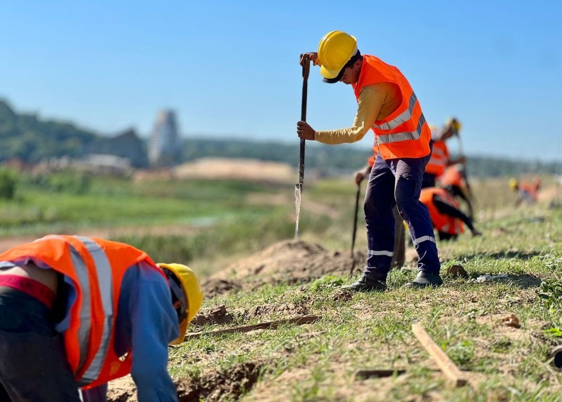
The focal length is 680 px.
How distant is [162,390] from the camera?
3111 mm

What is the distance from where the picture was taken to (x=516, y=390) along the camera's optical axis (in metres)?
3.17

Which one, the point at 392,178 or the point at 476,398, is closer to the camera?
the point at 476,398

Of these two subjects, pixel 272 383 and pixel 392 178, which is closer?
pixel 272 383

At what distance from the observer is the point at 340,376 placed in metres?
3.36

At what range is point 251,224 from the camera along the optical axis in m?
24.5

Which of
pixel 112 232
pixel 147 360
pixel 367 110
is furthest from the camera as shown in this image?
pixel 112 232

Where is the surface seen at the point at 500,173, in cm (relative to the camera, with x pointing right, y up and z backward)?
(1674, 207, -5188)

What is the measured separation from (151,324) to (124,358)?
0.97m

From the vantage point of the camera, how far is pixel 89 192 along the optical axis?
199 ft

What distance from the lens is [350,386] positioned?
3.22 meters

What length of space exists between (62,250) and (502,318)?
2626 millimetres

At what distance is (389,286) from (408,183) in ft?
2.82

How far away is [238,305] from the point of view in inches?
234

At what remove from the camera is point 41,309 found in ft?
10.1

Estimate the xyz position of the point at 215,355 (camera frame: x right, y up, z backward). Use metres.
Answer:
(-0.43, -1.02, -4.47)

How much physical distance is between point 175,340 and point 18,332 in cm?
80

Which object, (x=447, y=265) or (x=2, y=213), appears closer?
(x=447, y=265)

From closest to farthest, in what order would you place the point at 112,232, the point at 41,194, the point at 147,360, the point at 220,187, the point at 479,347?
the point at 147,360, the point at 479,347, the point at 112,232, the point at 41,194, the point at 220,187

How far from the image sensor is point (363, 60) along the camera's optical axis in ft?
16.9

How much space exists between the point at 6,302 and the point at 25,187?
59.8 meters

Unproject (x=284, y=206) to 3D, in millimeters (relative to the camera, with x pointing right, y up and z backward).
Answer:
(321, -505, -58781)

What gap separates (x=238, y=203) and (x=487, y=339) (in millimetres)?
58065
